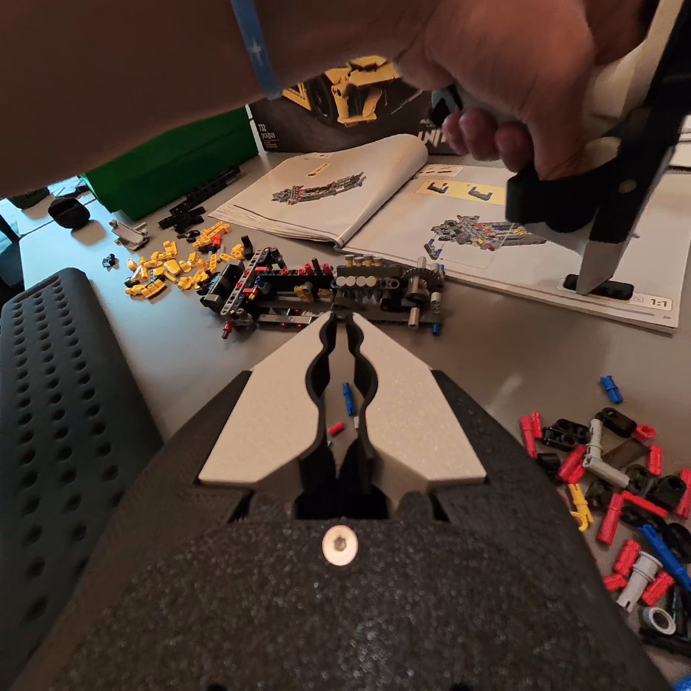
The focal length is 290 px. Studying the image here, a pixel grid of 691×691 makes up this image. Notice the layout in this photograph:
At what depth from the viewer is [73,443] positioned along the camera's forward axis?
205 millimetres

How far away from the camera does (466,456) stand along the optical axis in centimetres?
6.9

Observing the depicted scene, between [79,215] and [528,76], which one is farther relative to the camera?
[79,215]

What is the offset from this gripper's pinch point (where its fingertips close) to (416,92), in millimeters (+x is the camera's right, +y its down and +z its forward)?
(89, -298, 206)

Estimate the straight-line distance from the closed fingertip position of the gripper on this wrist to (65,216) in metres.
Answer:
0.64

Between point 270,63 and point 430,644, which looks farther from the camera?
point 270,63

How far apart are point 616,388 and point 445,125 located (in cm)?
18.2

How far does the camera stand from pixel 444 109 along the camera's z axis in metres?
0.17

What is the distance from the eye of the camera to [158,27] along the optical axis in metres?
0.11

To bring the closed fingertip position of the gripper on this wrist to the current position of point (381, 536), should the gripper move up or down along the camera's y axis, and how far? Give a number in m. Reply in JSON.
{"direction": "down", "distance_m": 0.048}

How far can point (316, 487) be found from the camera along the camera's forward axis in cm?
16.8

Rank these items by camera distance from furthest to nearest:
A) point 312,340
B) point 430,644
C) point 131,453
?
point 131,453 → point 312,340 → point 430,644

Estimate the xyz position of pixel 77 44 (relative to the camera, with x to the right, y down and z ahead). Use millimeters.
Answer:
(-102, -115, 111)

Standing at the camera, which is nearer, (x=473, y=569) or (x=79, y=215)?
(x=473, y=569)

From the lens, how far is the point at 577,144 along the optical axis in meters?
0.14

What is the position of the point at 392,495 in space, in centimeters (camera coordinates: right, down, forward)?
(1.2, 3.7, 7.3)

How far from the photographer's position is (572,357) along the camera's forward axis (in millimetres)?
185

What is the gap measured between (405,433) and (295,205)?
0.39 m

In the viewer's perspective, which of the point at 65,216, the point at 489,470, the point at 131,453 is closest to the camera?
the point at 489,470

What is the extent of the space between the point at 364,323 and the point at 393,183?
0.29 m

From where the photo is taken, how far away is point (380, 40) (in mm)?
132

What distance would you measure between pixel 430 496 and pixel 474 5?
6.90 inches

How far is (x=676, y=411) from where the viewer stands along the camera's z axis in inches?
6.11

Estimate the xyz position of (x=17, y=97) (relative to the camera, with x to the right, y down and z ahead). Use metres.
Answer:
(-0.131, -0.099, 0.116)

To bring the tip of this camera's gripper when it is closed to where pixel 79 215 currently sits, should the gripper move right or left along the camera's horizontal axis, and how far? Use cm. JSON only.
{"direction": "left", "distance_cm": 47.6}

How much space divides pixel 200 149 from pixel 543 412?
0.61 meters

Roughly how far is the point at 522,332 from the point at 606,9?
15.5 centimetres
